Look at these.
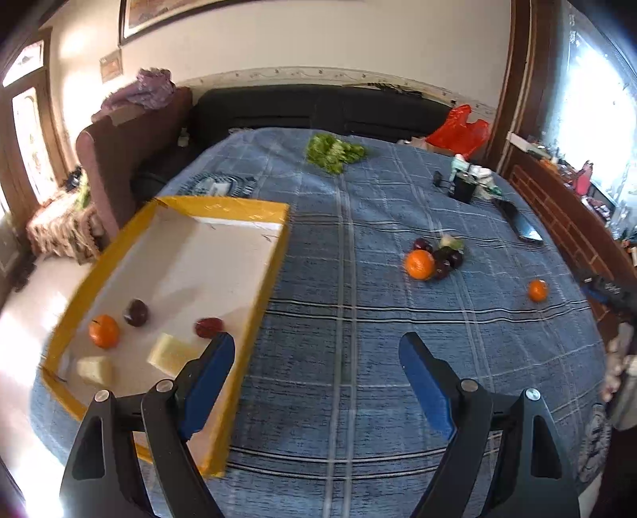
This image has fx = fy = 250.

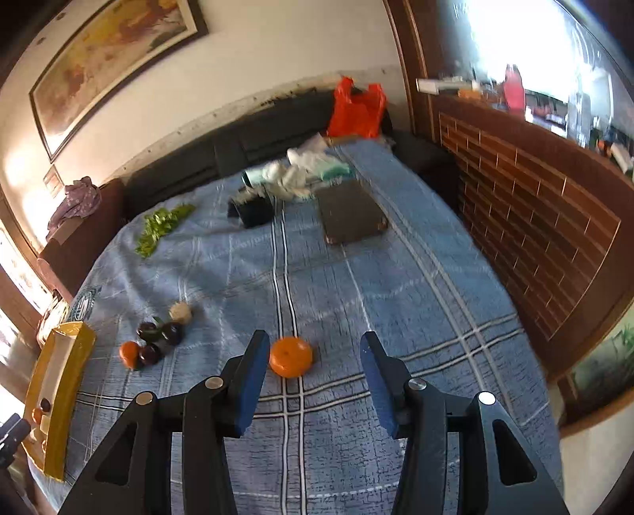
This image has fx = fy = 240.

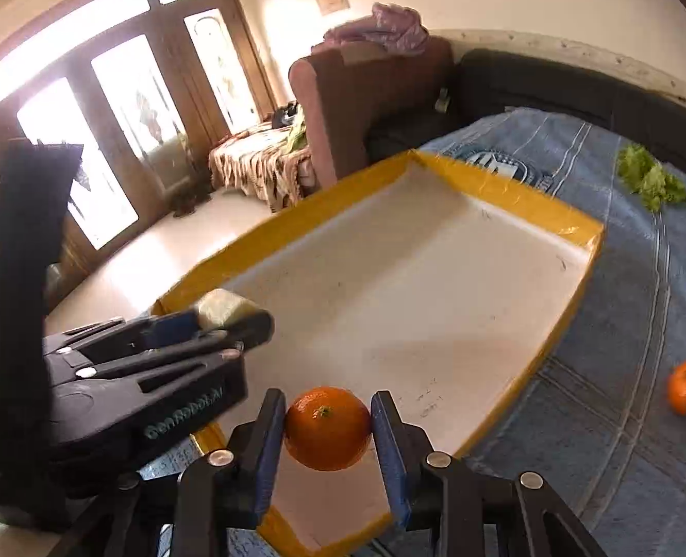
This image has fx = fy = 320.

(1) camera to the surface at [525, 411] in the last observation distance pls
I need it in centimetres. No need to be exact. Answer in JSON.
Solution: {"value_cm": 15}
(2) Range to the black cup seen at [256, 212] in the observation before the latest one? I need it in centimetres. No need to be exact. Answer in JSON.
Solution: {"value_cm": 38}
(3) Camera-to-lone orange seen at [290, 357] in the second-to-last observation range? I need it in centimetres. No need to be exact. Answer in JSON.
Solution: {"value_cm": 19}
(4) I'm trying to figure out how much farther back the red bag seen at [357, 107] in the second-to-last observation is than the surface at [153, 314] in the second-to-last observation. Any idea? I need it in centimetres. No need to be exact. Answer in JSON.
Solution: {"value_cm": 56}
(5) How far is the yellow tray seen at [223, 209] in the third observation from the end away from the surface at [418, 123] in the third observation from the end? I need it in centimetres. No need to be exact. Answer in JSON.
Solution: {"value_cm": 149}
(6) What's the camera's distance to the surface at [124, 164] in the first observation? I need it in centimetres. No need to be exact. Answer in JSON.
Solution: {"value_cm": 94}
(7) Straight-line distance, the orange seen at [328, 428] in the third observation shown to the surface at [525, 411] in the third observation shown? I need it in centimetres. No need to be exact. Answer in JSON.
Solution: {"value_cm": 13}
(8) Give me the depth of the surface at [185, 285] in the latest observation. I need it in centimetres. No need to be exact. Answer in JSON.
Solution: {"value_cm": 24}
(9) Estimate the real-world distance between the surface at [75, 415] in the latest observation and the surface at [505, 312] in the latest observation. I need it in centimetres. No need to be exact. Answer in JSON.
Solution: {"value_cm": 24}
